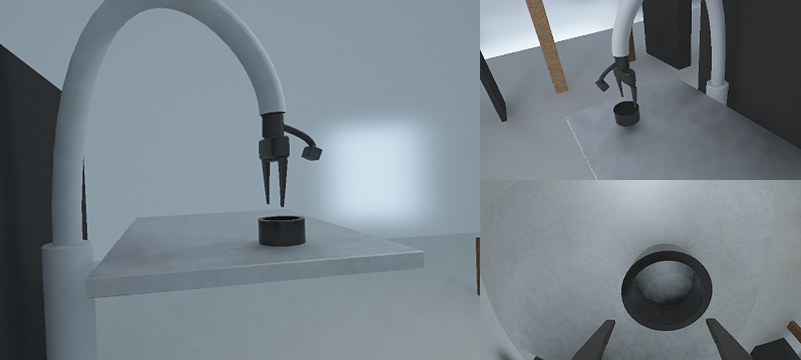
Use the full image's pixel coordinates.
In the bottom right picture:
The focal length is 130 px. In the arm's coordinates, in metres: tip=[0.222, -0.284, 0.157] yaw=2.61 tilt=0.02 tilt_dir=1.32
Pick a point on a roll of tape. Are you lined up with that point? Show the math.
Roll of tape: pixel (670, 311)
Where the gripper would land: (659, 286)
Offset right in the image ≈ 0.014 m
Offset up in the image ≈ -0.026 m
Image right, in the arm's axes = (cos(yaw), sin(yaw)) = (cos(2.61), sin(2.61)) = (-0.862, 0.507)
Image up, in the arm's axes = (-sin(yaw), cos(yaw)) = (-0.507, -0.862)
Move = offset right · image right + offset up · image up = 0.014 · (-0.862, 0.507) + (-0.026) · (-0.507, -0.862) = (0.001, 0.030) m
Goal = tip + move = (0.222, -0.284) + (0.001, 0.030) = (0.223, -0.254) m
Distance to move = √(0.001² + 0.030²) = 0.030 m
Lined up (within 0.02 m)? 0.030 ≥ 0.02, so no
